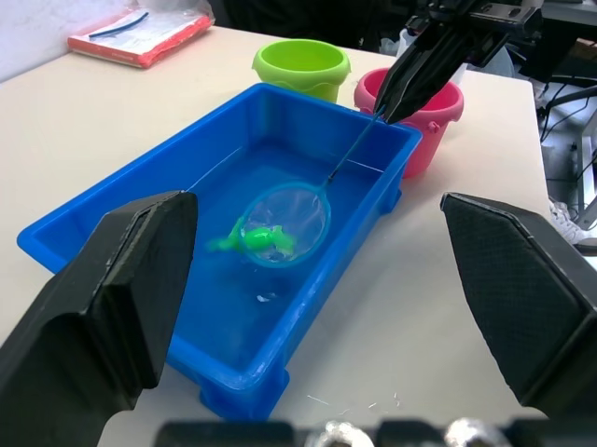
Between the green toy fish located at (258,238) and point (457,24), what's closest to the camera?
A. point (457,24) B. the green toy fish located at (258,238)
A.

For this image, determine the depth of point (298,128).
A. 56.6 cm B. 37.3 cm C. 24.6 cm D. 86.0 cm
B.

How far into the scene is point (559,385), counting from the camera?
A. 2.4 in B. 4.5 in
A.

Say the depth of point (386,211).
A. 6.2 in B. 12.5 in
B.

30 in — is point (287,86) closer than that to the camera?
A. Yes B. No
A.

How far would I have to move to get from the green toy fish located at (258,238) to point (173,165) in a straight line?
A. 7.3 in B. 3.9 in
B.

